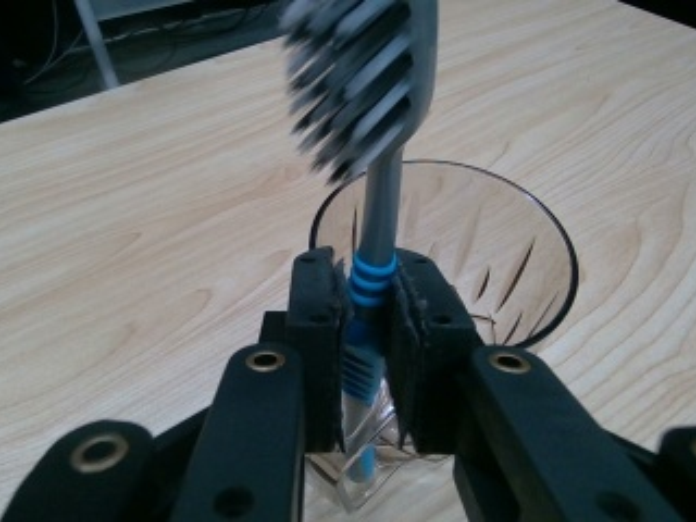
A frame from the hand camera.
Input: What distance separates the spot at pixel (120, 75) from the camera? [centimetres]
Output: approximately 163.4 cm
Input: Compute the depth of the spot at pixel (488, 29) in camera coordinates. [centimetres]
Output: approximately 46.0 cm
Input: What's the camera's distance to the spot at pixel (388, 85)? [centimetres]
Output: approximately 7.1 cm
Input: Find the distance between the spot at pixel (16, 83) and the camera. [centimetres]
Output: approximately 134.1 cm
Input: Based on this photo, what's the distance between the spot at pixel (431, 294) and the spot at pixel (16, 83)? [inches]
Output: approximately 66.9 in
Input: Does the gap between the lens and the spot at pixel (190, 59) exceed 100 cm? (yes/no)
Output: yes
